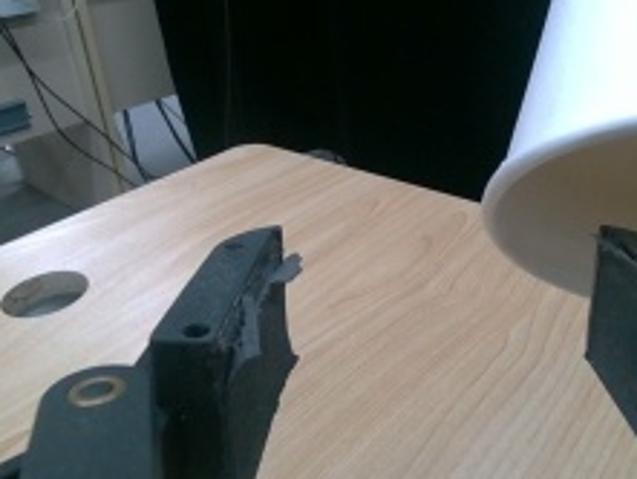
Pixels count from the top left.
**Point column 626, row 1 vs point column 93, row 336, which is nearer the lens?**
point column 626, row 1

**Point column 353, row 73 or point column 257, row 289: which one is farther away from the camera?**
point column 353, row 73

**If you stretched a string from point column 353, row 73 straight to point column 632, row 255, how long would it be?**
1401 mm

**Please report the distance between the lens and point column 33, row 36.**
1405 mm

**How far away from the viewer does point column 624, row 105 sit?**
80 mm

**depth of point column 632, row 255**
87 mm

